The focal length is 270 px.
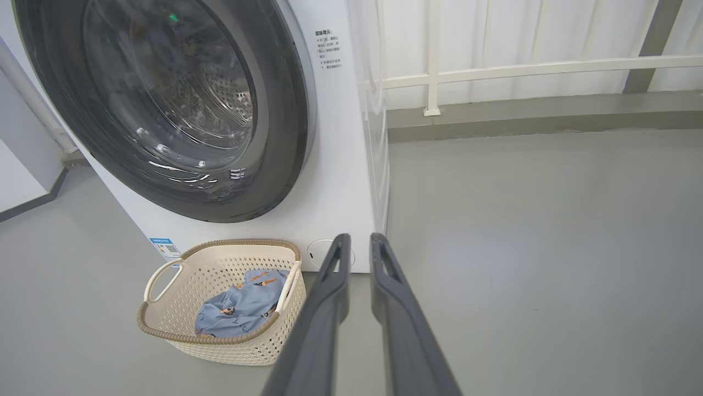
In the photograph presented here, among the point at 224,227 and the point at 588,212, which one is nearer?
the point at 224,227

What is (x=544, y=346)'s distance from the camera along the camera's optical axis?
436 millimetres

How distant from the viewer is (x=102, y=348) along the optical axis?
21.53 inches

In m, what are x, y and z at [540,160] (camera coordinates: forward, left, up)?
(0.897, -0.624, 0.123)

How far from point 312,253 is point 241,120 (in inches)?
11.51

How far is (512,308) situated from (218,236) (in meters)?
0.602

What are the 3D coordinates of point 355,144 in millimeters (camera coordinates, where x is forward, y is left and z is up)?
(411, -5, 80)

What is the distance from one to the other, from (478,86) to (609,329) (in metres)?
1.036

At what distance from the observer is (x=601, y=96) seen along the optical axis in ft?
3.581

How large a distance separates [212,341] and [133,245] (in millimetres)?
658

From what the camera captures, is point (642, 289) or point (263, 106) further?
point (642, 289)

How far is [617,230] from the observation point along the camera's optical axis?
23.94 inches

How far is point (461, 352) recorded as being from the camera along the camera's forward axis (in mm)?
451

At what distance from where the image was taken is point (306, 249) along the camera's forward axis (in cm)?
56.9

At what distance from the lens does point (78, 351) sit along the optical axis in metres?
0.548

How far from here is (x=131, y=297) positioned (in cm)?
65.5

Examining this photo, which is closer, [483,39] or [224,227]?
[224,227]
